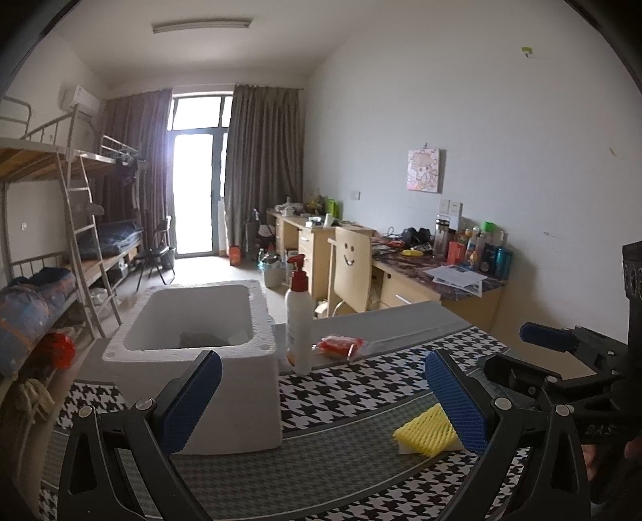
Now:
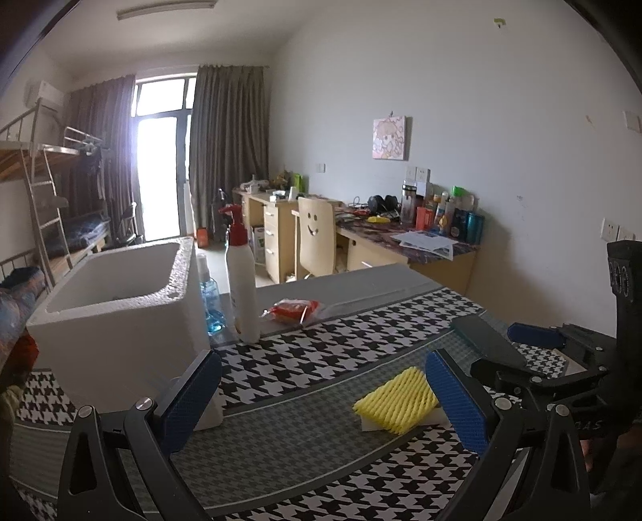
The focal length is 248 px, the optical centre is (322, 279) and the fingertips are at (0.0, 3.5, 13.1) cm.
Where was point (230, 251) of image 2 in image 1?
[292, 296]
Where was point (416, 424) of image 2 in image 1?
[444, 449]
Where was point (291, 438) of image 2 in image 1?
[341, 458]
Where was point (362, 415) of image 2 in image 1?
[400, 441]
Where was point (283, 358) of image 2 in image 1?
[332, 390]
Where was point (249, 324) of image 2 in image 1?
[304, 360]
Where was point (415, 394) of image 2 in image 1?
[444, 425]
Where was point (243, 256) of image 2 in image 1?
[304, 301]
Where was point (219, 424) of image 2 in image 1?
[278, 446]
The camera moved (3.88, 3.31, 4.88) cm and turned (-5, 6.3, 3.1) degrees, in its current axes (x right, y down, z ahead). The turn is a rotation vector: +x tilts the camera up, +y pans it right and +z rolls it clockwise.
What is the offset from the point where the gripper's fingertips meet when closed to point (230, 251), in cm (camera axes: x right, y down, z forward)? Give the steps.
Same point in image 1: (292, 296)
Lens distortion: too large to triangulate
Estimated depth: about 30.9 cm
Right of the camera: about -12.1 cm
Down from the camera: about -3.6 cm
From the fingertips = (right, down, depth) - fingertips = (-12.1, -3.6, 30.9) - (0.0, 3.5, 13.1) = (-12.1, -7.1, 17.8) cm
Between the fingers? no
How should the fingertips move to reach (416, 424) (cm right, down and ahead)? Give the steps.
Same point in image 1: (444, 449)
Lens distortion: too large to triangulate
Estimated depth: about 22.6 cm
Right of the camera: about 10.5 cm
Down from the camera: about 16.2 cm
From the fingertips = (right, down, depth) - fingertips = (10.5, 16.2, 22.6) - (0.0, 3.5, 13.1) = (10.5, 12.7, 9.5) cm
Between the fingers? no
